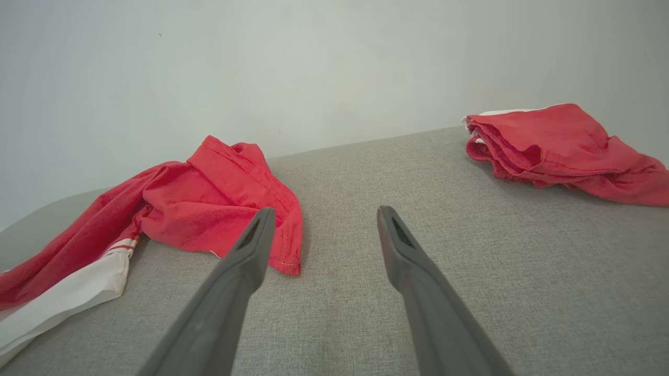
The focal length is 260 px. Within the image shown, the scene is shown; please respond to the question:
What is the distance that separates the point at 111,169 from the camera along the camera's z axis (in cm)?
70.1

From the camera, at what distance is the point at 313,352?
16.6 cm

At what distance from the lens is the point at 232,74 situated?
22.06 inches

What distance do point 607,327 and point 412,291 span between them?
16.8cm

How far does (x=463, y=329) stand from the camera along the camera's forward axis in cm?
6.2

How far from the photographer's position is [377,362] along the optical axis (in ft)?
0.512

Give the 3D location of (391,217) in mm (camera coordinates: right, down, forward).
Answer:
(23, 12, 100)

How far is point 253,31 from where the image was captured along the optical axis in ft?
1.688

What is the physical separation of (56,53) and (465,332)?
888mm

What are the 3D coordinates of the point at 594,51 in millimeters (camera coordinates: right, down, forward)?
(544, -283, 506)

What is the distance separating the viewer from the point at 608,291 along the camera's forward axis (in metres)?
0.162

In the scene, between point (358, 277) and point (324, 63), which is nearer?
point (358, 277)

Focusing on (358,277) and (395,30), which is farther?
(395,30)

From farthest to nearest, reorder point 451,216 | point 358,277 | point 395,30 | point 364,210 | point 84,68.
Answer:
point 84,68
point 395,30
point 364,210
point 451,216
point 358,277

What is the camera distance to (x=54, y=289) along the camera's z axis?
0.709ft

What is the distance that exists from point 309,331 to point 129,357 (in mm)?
138

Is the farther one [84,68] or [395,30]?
[84,68]

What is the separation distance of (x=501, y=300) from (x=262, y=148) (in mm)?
587

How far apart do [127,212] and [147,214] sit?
0.069 ft

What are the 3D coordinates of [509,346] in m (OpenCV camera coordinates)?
(0.105, 0.095, 0.149)

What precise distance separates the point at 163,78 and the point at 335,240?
23.09 inches

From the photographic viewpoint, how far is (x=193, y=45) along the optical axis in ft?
1.743

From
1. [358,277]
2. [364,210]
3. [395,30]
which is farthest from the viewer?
[395,30]
